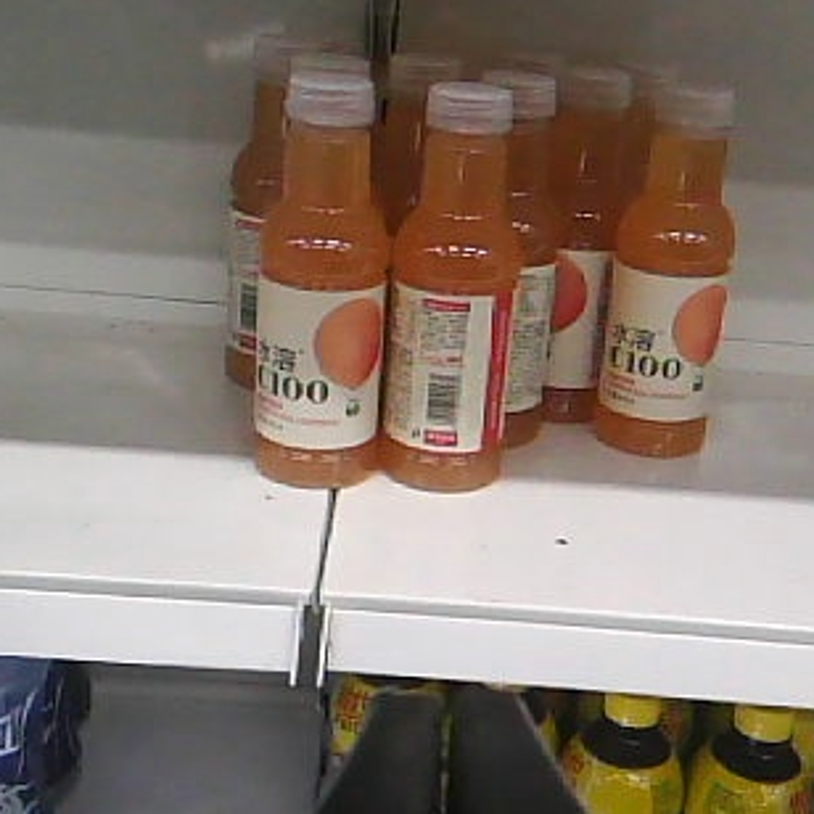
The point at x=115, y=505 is 0.0 cm above the shelf.
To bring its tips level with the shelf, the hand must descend 22.3 cm.
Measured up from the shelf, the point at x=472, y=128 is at 17.9 cm.
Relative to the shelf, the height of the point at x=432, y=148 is 16.7 cm.
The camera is 30.2 cm above the shelf.
